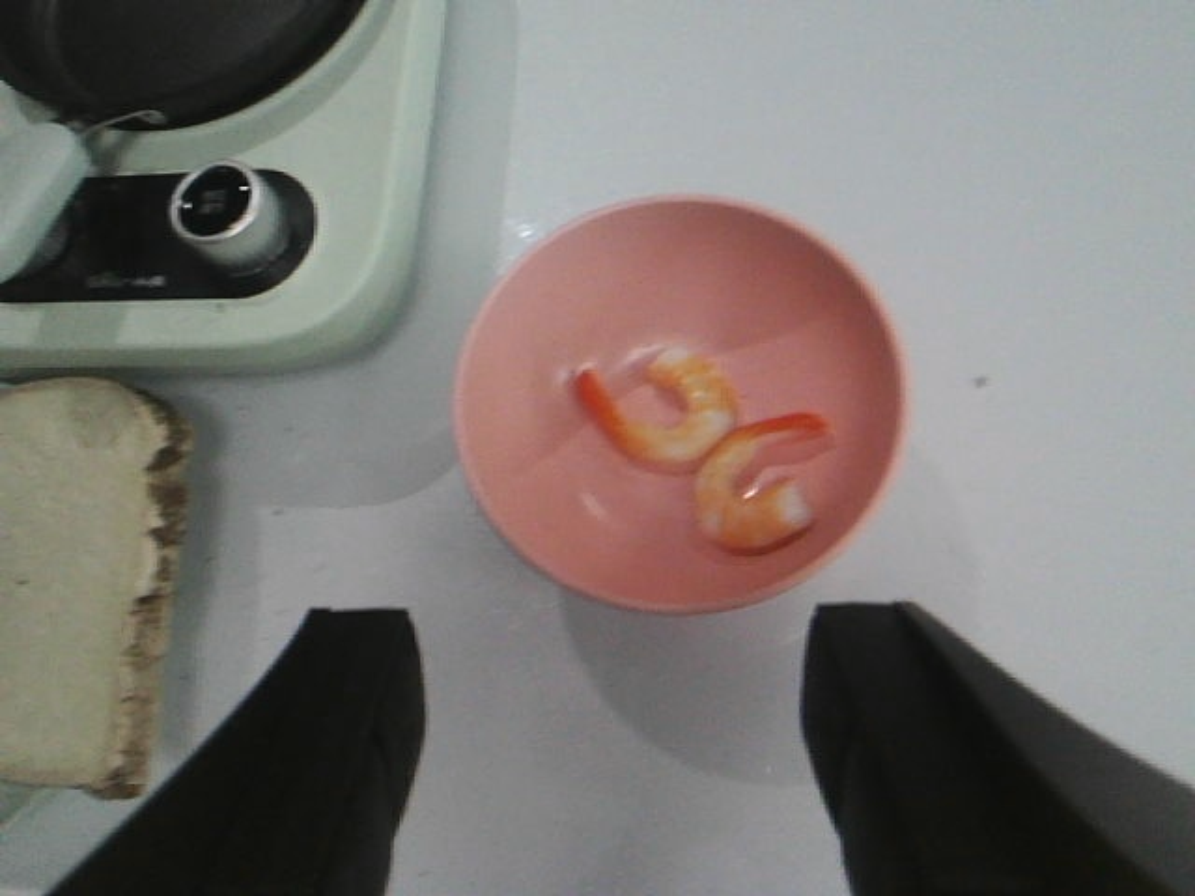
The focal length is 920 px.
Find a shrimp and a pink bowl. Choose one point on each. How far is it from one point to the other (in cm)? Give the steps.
Shrimp: pixel (757, 521), depth ≈ 29.0 cm
Pink bowl: pixel (719, 279), depth ≈ 30.8 cm
Gap in the image plane ≈ 8.0 cm
Depth gap = 30.8 − 29.0 = 1.8 cm
Straight-line distance = √(gap in the image plane² + depth gap²) = √(8.0² + 1.8²) = 8.2 cm
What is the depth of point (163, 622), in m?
0.308
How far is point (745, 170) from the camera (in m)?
0.362
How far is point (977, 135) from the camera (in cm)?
34.9
